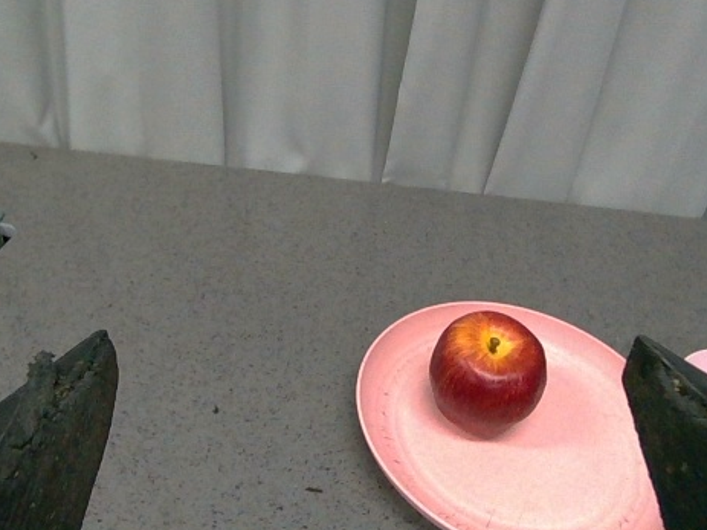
[request] Which side should I shove the apple from, left or right, so it slides out of the frame across the closer side edge?
(A) left
(B) right
[reply] (A) left
[request] Which side of centre, right or left, is the only one the part of the plate seen at (552,494) is absent from?
(A) left
(B) right
[reply] (A) left
[request] Would you need to subtract from the plate seen at (552,494)'s x-coordinate to reach the centre's x?
(A) no
(B) yes
[reply] (B) yes
